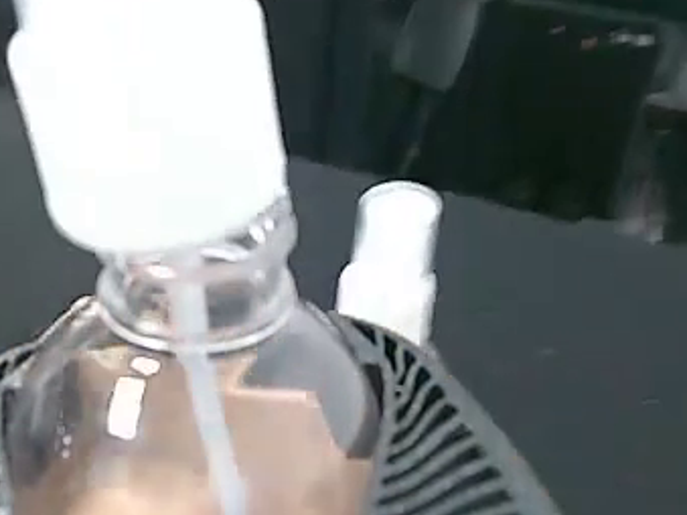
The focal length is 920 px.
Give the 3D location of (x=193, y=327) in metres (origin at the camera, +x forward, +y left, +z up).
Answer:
(0.104, 0.017, -0.008)

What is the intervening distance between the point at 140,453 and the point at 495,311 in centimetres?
31.1

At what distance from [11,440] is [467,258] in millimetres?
339

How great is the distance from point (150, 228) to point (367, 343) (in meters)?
0.039

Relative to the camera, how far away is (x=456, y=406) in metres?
0.110

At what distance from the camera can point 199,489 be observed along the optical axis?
10.6 centimetres

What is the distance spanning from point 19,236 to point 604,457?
10.17 inches

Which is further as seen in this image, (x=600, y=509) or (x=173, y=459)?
(x=600, y=509)

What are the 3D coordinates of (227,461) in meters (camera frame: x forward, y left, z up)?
(0.106, 0.013, -0.023)

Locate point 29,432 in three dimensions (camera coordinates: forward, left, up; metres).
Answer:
(0.107, 0.037, -0.021)

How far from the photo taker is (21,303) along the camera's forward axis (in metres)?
0.373

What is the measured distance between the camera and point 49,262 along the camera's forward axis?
393mm

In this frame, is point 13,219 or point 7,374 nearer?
point 7,374

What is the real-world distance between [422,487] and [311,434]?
1.6 centimetres

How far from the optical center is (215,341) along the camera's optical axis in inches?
4.14

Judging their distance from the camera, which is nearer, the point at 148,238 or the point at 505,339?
the point at 148,238

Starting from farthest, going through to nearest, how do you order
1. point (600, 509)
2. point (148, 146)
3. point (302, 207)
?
1. point (302, 207)
2. point (600, 509)
3. point (148, 146)

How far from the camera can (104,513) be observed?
0.105 meters

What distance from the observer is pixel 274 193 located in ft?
0.334

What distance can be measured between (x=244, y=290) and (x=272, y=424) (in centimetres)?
1.6

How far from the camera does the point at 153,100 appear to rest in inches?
3.47

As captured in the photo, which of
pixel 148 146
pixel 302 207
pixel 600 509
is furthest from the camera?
pixel 302 207

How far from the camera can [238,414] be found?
10.7cm
